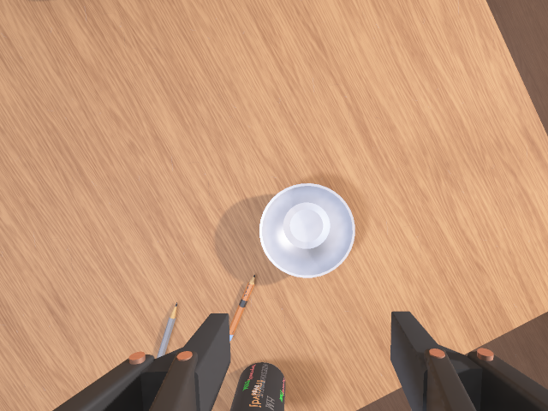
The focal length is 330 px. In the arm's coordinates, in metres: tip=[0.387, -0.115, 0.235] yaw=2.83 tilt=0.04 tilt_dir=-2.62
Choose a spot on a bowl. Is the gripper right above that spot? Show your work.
Bowl: pixel (306, 230)
Spot straight below the gripper: (302, 226)
Error right in the picture ≈ 0.006 m
Error up in the picture ≈ -0.006 m
Picture right, in the arm's axes = (cos(yaw), sin(yaw)) = (cos(2.83), sin(2.83)) = (-0.952, 0.307)
Picture up, in the arm's axes = (-sin(yaw), cos(yaw)) = (-0.307, -0.952)
Move = error right * picture right + error up * picture up = 0.006 * (-0.952, 0.307) + (-0.006) * (-0.307, -0.952) = (-0.004, 0.008) m
Goal = tip + move = (0.387, -0.115) + (-0.004, 0.008) = (0.383, -0.107) m
Distance to move = sqrt((-0.004)^2 + 0.008^2) = 0.009 m
Lined up (within 0.02 m)? 0.009 < 0.02, so yes
